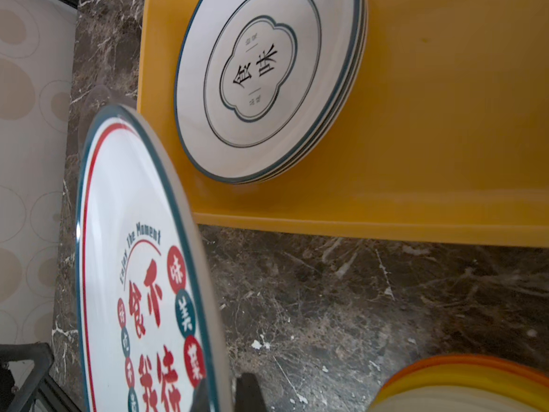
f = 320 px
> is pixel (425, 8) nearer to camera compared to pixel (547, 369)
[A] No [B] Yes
[A]
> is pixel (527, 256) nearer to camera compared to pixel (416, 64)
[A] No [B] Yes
[B]
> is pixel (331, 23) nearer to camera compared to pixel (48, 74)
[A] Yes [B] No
[A]
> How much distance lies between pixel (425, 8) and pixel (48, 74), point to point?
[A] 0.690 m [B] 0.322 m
[A]
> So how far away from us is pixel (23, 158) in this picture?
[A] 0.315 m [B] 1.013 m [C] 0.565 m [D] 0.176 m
[C]
